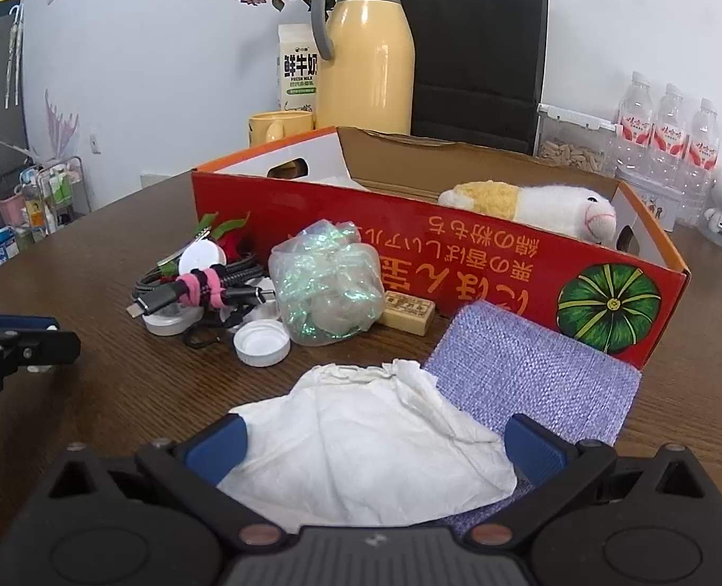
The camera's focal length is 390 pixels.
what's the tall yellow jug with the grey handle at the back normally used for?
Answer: holding and pouring drinks
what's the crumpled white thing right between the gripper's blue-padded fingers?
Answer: It's a crumpled white cloth or wipe.
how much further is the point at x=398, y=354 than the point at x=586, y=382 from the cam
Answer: Approximately 5.7 cm.
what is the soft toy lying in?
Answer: the red cardboard box
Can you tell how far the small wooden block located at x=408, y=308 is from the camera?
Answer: Approximately 22.5 cm.
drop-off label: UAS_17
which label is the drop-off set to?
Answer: UAS_17
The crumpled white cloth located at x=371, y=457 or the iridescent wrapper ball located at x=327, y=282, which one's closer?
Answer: The crumpled white cloth.
